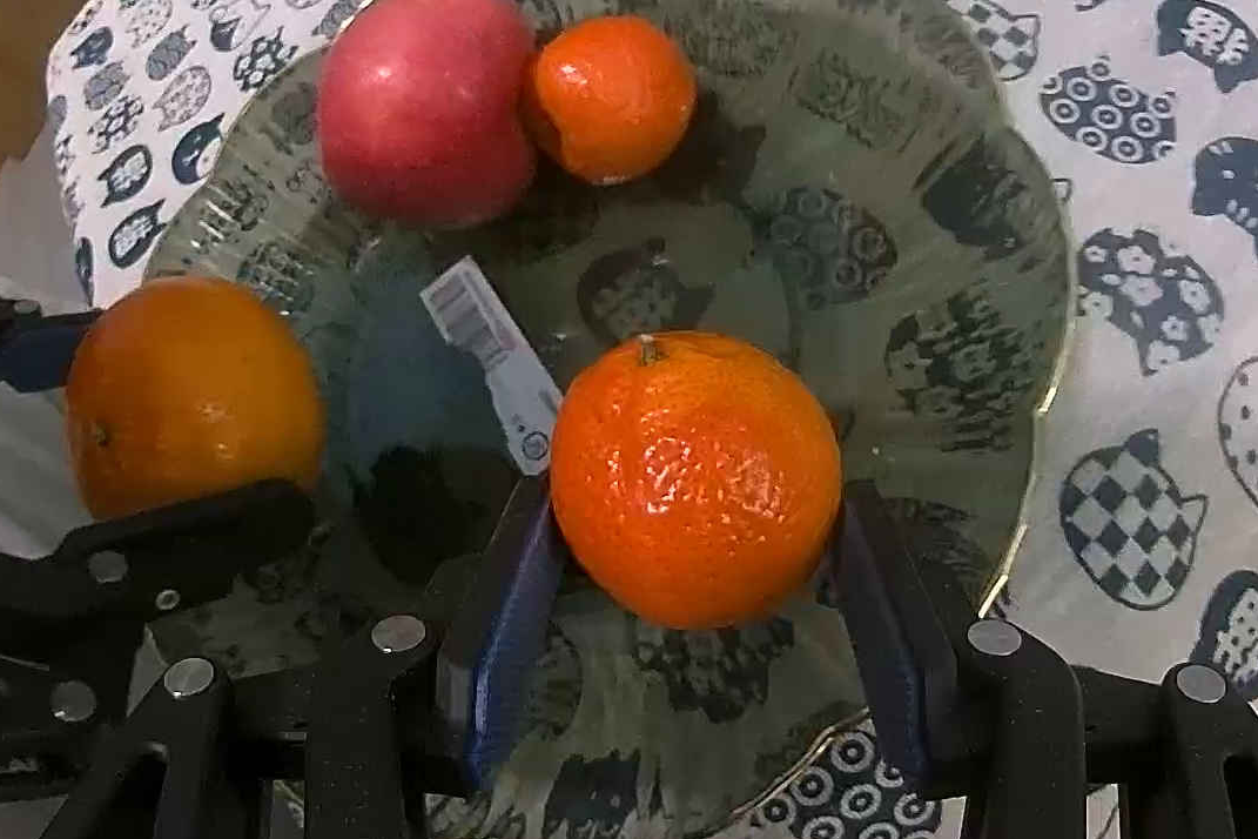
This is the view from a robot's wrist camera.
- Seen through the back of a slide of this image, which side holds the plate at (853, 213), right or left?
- left
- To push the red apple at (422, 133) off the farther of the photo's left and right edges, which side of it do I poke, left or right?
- left
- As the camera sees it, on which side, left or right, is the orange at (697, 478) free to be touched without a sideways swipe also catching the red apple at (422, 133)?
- right
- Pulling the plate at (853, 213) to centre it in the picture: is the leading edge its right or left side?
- left
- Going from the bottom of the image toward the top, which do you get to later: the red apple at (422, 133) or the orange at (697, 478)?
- the red apple
